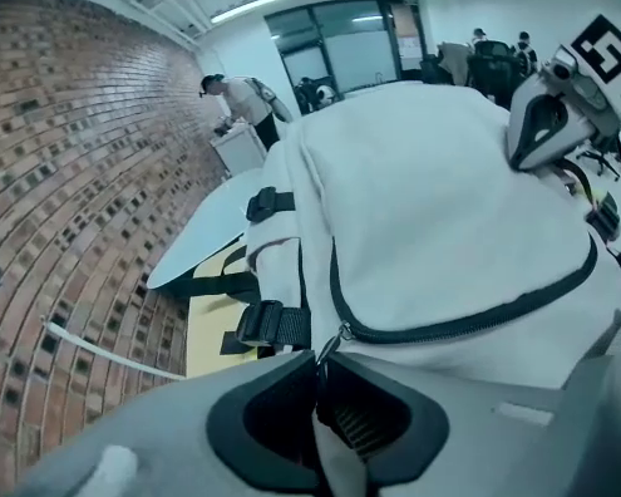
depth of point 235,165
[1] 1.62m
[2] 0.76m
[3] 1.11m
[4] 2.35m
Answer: [4]
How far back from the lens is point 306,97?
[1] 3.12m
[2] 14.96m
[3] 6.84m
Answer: [1]
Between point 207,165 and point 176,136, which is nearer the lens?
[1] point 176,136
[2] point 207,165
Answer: [1]
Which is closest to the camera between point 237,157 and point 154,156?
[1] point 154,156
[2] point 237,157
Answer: [1]
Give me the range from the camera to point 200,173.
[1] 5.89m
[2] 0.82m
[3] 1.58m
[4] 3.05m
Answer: [3]
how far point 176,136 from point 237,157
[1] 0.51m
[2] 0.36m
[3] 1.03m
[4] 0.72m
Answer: [3]
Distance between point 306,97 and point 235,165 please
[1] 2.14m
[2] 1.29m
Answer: [1]
